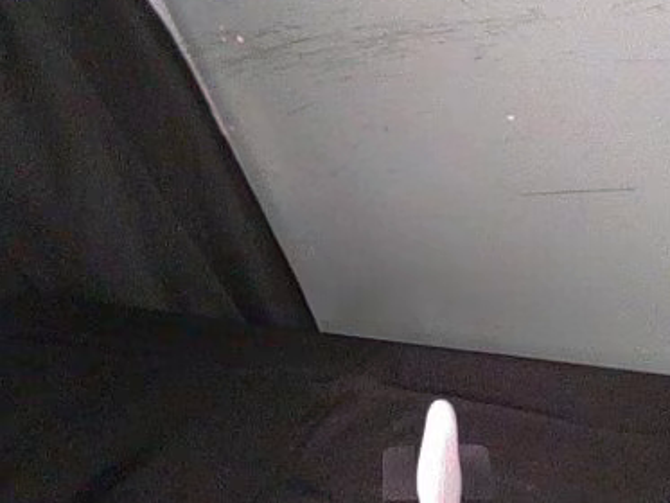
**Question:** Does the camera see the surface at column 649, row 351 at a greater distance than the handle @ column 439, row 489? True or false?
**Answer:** true

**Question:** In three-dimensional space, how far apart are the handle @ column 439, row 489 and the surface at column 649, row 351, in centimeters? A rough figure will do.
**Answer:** 73 cm

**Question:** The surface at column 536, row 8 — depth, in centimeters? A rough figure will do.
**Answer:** 63 cm

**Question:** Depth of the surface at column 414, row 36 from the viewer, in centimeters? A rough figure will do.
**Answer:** 72 cm

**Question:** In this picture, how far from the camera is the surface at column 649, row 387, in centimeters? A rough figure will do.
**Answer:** 39 cm

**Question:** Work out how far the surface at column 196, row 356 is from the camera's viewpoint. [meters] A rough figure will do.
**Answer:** 0.62 m

